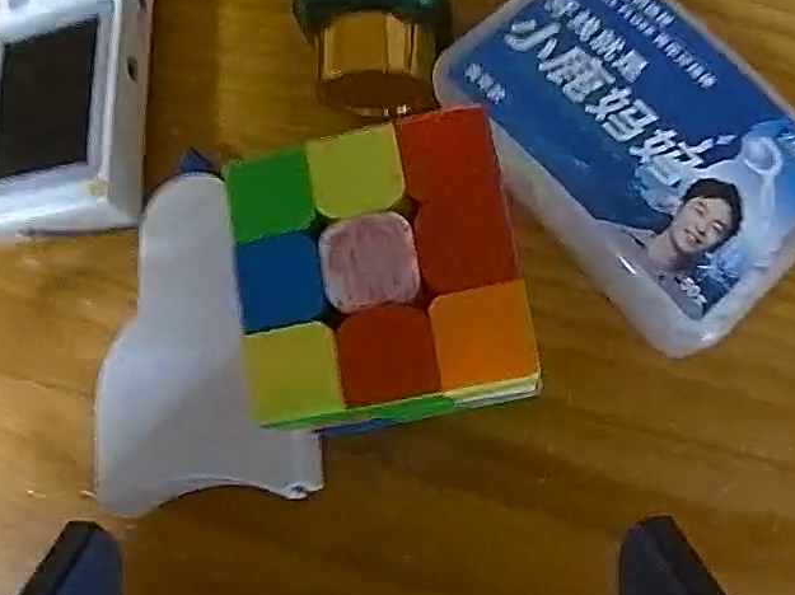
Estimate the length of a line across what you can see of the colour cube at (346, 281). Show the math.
True size ≈ 5.3 cm
Edge pixels: (242, 303), (512, 247)
Apparent size = √((512 − 242)² + (303 − 247)²) = 276 px
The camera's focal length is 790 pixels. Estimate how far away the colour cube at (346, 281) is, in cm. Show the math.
Depth = focal length × true size / apparent size = 790 × 5.3 / 276 = 15.2 cm
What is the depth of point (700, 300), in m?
0.154
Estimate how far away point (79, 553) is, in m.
0.098
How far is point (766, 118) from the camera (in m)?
0.156
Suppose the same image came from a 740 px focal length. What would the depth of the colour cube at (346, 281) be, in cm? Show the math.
Depth = focal length × true size / apparent size = 740 × 5.3 / 276 = 14.2 cm
